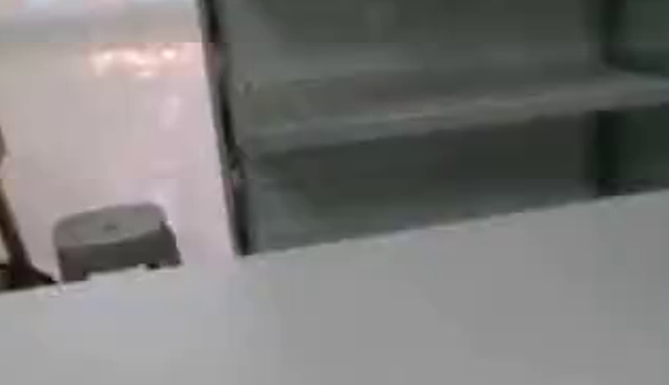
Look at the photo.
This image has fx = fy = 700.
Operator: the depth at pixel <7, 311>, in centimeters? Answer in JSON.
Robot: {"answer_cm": 52.9}
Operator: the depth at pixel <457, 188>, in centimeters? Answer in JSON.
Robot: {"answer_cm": 174.4}
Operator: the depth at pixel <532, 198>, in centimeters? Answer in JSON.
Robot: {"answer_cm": 178.9}
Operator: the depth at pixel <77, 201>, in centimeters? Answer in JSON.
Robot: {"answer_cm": 182.9}
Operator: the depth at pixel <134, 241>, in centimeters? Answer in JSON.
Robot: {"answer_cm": 152.8}
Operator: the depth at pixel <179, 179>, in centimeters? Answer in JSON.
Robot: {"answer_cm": 185.0}
